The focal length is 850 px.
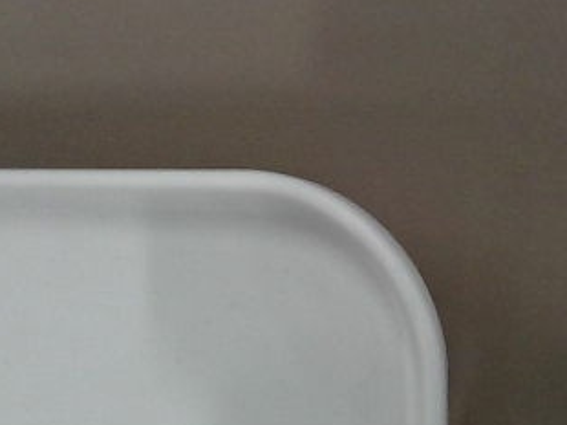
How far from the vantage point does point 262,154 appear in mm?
175

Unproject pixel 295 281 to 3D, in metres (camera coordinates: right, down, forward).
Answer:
(0.002, 0.014, 0.169)

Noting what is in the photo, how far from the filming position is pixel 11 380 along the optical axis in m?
0.184

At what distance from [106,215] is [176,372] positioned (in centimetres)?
3.6

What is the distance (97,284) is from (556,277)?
0.093m

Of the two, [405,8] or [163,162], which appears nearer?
[405,8]

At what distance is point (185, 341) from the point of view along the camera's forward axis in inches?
6.89

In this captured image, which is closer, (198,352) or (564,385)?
(564,385)

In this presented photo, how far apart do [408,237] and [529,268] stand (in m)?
0.024

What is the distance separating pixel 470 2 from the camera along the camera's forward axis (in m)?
0.153

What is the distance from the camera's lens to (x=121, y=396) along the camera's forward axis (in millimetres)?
178

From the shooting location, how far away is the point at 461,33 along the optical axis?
0.507ft

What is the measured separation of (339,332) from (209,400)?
0.100 feet

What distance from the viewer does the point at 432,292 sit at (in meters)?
0.163

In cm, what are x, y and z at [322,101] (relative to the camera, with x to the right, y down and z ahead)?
(0.8, -2.2, 16.9)

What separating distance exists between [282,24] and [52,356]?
0.084 meters

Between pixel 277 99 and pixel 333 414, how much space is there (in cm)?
6.4

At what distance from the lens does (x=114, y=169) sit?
192 millimetres

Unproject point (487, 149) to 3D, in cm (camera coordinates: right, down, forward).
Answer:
(3.8, -1.2, 15.4)

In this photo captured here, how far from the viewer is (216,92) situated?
0.588 feet
